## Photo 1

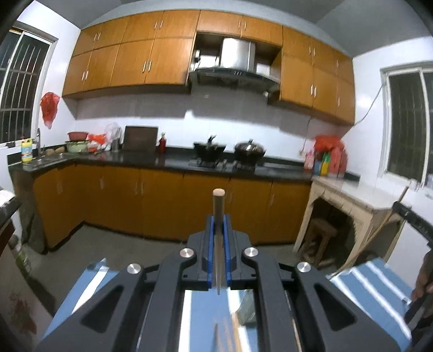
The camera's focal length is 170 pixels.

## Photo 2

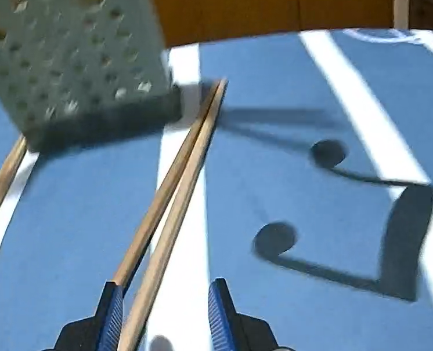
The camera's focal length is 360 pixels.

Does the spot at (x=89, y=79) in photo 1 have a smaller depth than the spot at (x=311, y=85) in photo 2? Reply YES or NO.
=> NO
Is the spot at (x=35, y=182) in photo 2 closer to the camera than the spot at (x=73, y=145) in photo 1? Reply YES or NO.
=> YES
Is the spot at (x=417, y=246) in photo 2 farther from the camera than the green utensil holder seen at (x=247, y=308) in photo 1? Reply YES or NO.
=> NO
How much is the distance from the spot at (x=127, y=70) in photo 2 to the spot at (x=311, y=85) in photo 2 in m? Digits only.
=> 0.14
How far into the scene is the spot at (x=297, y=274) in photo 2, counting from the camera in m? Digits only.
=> 0.16
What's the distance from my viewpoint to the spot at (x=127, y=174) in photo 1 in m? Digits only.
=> 1.33
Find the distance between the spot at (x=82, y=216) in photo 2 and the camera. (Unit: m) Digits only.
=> 0.20
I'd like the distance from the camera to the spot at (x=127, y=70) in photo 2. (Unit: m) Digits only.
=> 0.23
